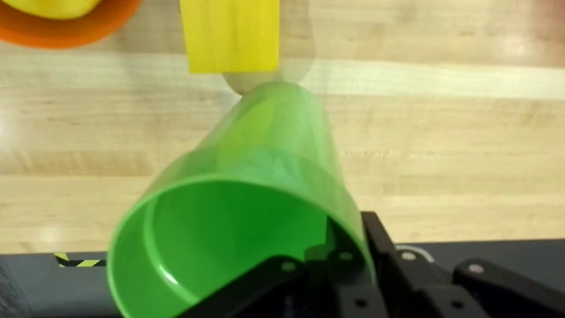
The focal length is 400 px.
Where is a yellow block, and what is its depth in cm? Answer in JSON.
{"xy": [234, 35], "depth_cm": 21.0}
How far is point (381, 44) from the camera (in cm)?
27.3
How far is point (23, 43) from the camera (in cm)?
18.9
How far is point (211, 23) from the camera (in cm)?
20.5
